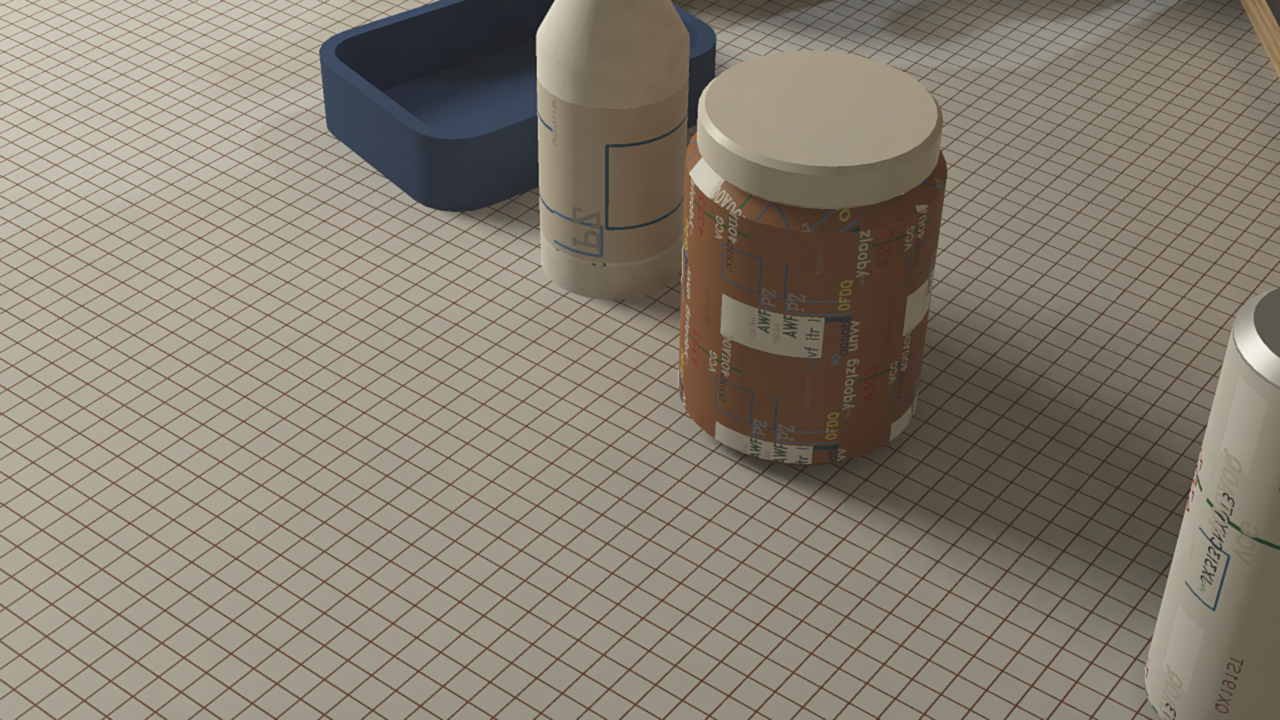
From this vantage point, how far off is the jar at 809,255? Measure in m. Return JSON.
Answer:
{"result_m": 0.564}
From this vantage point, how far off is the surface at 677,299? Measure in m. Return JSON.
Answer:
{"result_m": 0.698}
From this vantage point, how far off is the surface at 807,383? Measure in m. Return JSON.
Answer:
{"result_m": 0.594}
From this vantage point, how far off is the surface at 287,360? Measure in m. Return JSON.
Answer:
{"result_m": 0.664}
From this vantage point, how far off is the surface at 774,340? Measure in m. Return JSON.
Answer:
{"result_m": 0.586}
